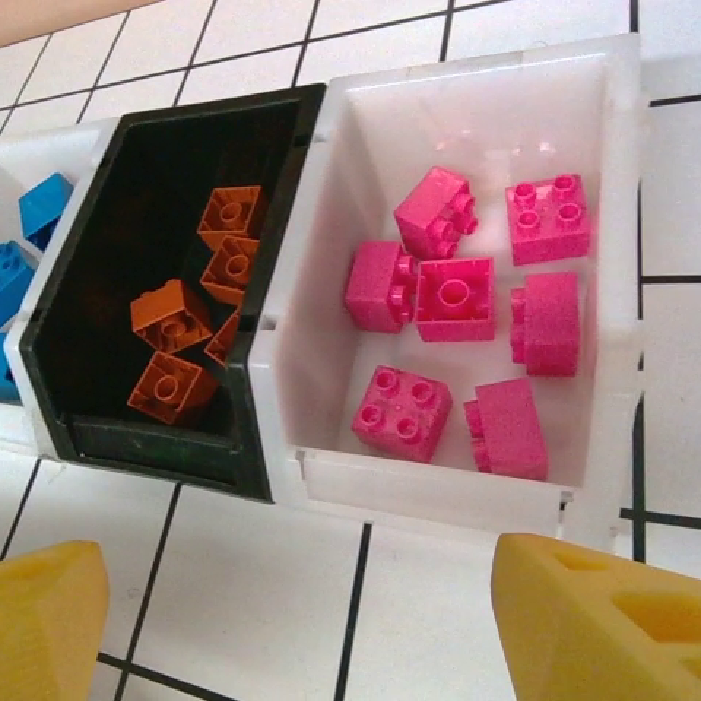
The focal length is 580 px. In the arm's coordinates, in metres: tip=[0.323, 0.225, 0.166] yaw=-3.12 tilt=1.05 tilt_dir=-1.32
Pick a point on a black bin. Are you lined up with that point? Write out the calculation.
Black bin: at (159, 453)
Going straight down, the gripper lands at: (451, 639)
Offset right in the picture ≈ -0.108 m
Offset up in the picture ≈ 0.076 m
Picture right, in the arm's axes = (cos(yaw), sin(yaw)) = (cos(-3.12), sin(-3.12)) = (-1.000, -0.022)
Picture up, in the arm's axes = (-sin(yaw), cos(yaw)) = (0.022, -1.000)
Move = offset right × picture right + offset up × picture up = -0.108 × (-1.000, -0.022) + 0.076 × (0.022, -1.000) = (0.110, -0.074) m
Goal = tip + move = (0.323, 0.225) + (0.110, -0.074) = (0.433, 0.151) m
Length of the move = √(0.110² + (-0.074)²) = 0.133 m
Lined up (within 0.02 m)? 0.133 ≥ 0.02, so no
